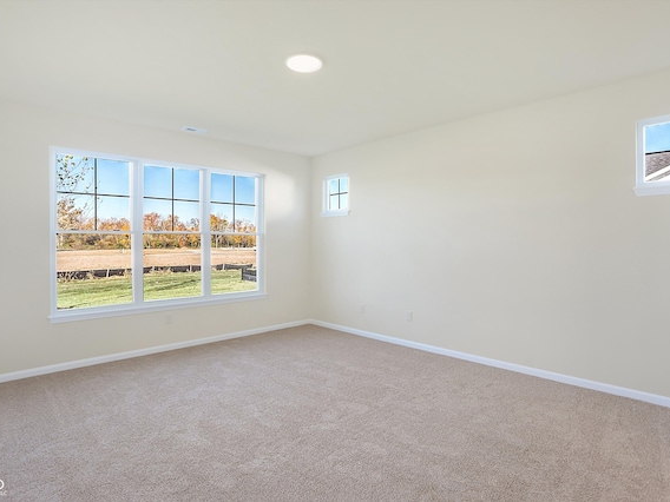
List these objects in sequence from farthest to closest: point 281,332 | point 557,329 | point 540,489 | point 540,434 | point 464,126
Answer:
point 281,332
point 464,126
point 557,329
point 540,434
point 540,489

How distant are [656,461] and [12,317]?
5183 mm

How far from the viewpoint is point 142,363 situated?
4231 millimetres

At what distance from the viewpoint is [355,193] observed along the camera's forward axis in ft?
17.9

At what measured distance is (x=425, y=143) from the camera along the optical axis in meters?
4.61

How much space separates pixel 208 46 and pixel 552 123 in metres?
3.00

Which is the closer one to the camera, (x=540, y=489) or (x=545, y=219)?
(x=540, y=489)

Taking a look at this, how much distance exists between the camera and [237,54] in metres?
2.78

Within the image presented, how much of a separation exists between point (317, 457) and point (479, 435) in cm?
108

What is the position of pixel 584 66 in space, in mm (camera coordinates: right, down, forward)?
(1879, -1389, 2895)

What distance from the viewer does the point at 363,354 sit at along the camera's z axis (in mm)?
4499

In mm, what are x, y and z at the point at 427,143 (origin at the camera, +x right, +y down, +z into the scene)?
(1092, -1269, 4587)

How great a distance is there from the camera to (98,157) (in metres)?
4.34

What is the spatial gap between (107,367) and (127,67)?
2.91 meters

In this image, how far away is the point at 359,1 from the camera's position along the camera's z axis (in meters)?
2.15

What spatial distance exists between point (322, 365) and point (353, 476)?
6.36 feet

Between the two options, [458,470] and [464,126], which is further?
[464,126]

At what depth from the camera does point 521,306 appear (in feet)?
12.5

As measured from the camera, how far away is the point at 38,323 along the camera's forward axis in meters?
3.93

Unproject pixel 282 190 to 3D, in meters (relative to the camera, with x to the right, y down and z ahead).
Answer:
(-0.77, -0.90, 5.83)

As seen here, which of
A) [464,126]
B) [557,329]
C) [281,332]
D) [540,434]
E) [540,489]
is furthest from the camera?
[281,332]

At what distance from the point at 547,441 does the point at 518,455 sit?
0.31 m
